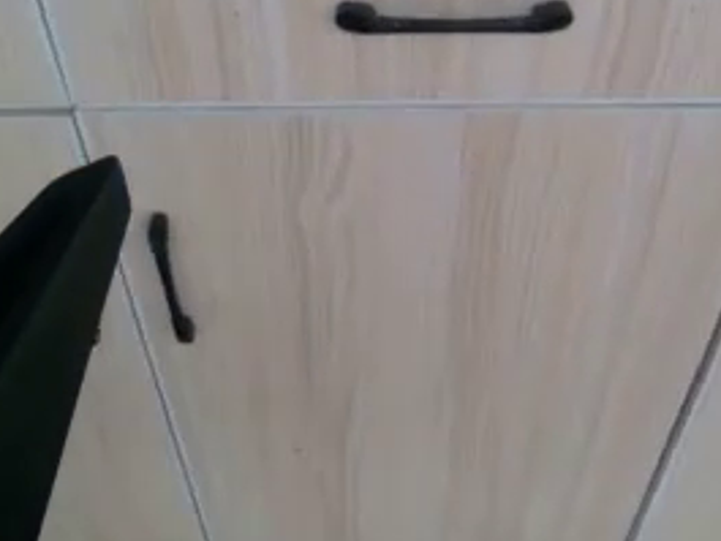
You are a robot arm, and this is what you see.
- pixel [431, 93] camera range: 539 mm
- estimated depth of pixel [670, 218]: 636 mm
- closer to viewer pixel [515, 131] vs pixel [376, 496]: pixel [515, 131]
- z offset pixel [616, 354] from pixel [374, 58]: 243 mm
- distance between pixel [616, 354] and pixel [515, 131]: 280 mm
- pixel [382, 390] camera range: 795 mm
